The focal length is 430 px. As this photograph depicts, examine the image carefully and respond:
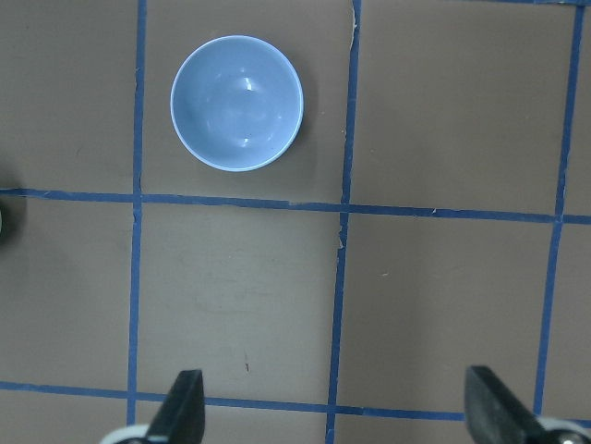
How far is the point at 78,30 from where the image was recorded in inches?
19.14

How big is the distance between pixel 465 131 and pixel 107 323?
47.2cm

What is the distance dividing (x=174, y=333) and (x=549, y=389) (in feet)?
1.463

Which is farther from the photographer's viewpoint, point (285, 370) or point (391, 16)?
point (285, 370)

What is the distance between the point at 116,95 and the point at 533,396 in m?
0.596

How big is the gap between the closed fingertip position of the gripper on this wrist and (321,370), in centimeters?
36.5

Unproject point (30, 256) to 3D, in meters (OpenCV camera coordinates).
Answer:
(-0.317, 0.039, 0.508)

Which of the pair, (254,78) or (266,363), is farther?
(266,363)

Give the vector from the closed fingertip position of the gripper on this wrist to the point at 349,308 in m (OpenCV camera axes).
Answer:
(0.048, 0.041, 0.339)

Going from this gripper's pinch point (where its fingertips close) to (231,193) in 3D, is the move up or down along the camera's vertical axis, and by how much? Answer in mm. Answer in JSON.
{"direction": "up", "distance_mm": 92}

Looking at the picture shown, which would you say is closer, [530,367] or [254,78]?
[254,78]

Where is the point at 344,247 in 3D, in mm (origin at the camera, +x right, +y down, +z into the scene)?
(54, 27, 495)

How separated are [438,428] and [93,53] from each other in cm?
59.2

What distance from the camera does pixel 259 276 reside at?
1.642 ft

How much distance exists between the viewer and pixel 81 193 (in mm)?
500

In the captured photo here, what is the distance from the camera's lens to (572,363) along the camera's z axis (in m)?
0.496

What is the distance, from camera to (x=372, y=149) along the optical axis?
48.5 centimetres

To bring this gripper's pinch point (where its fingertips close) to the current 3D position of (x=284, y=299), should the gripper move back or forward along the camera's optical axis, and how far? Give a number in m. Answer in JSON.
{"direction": "forward", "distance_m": 0.341}

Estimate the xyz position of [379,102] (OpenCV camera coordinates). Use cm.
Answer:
(9.2, -13.6, 48.1)

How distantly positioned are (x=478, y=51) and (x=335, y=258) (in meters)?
0.280

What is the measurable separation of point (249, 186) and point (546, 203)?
337 mm

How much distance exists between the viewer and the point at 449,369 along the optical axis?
50.1cm

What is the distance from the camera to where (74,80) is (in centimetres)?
49.1

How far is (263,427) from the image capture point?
51.4cm

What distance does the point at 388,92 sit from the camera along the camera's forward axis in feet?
1.574
